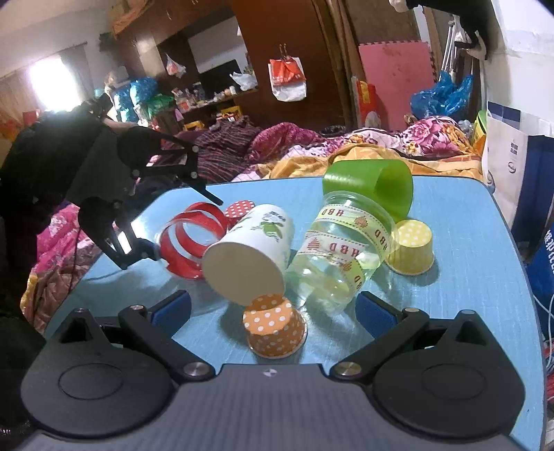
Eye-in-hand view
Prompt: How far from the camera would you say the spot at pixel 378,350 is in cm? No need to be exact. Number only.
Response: 6

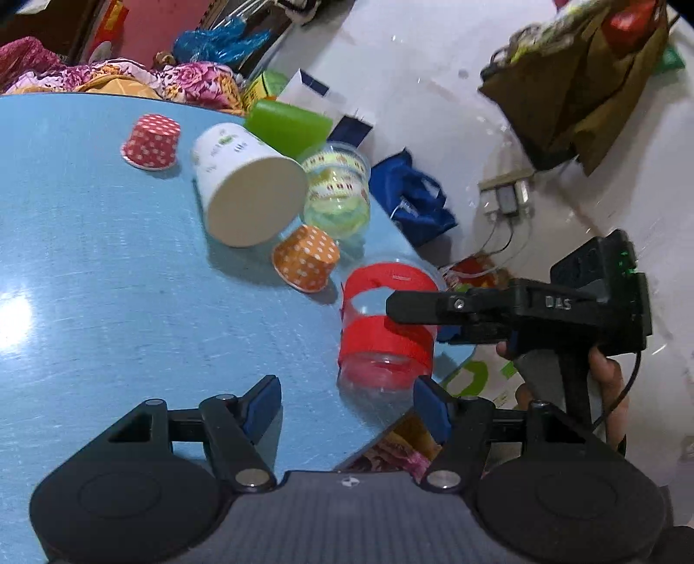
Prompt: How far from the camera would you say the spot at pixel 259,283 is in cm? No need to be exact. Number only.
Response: 21

